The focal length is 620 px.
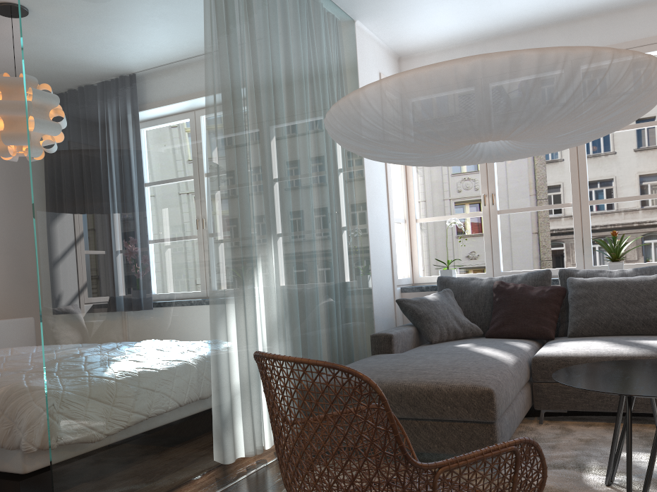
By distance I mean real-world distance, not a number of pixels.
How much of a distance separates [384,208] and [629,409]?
9.40ft

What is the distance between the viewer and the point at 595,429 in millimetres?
3327

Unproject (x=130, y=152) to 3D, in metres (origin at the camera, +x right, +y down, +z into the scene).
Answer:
(-0.76, -0.36, 2.42)

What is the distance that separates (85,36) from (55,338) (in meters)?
1.09

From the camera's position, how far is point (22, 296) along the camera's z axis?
5.67m

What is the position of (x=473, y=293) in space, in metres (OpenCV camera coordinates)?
(1.05, 0.35, 4.51)

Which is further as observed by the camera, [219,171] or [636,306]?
[636,306]

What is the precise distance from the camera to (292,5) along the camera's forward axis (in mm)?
3777

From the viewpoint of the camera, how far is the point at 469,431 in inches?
106

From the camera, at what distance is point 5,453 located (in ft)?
8.82

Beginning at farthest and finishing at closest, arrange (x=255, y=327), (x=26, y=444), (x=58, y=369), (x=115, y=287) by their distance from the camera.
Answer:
(x=255, y=327) → (x=26, y=444) → (x=115, y=287) → (x=58, y=369)

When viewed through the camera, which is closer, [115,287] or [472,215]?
[115,287]

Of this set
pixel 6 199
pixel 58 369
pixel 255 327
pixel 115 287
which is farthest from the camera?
pixel 6 199

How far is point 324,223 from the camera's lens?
3.93 m

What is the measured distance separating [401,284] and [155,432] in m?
3.05

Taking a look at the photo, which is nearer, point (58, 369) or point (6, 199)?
point (58, 369)

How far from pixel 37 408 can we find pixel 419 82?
208 centimetres

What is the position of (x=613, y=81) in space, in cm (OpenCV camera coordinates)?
(100, -58, 225)

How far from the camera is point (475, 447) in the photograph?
8.80 ft

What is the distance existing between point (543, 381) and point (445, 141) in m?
1.66

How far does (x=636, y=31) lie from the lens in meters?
4.73

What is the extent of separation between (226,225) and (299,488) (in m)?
1.54

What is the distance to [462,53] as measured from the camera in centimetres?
528
